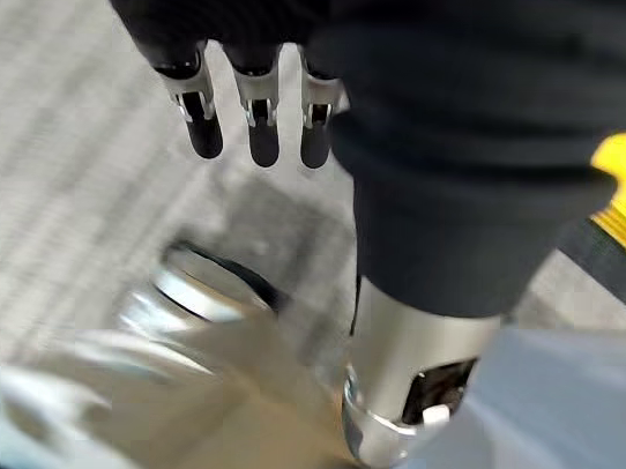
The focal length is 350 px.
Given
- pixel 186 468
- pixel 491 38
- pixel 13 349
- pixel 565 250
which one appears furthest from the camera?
pixel 565 250

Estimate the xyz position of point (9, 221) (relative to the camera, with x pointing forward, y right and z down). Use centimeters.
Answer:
(47.3, -41.7, -1.8)

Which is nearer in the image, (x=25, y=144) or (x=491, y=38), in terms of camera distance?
(x=491, y=38)

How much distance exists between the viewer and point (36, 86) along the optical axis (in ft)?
1.630

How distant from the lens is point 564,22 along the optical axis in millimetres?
42

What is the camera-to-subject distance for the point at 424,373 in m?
0.080

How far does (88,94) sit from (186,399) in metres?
0.533

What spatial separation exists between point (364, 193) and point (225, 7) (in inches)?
1.71

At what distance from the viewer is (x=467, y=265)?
0.205ft

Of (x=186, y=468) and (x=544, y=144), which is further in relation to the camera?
(x=186, y=468)

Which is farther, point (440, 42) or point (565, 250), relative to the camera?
point (565, 250)

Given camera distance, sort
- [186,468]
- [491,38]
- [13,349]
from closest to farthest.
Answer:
[491,38] → [186,468] → [13,349]

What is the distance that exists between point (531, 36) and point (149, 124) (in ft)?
1.862

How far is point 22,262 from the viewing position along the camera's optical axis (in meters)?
0.470

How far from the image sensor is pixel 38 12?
0.508m

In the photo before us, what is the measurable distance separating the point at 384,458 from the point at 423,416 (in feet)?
0.091

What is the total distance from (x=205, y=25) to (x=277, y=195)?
1.578 feet

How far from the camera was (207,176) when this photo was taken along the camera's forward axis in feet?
1.746

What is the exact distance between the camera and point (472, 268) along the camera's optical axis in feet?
0.206

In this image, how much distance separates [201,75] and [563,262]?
701 mm

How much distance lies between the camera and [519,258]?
0.204 ft

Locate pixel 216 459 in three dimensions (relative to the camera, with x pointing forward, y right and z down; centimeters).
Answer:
(12.6, -3.6, 8.3)

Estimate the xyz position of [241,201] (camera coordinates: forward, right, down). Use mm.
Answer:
(539, -110, -51)
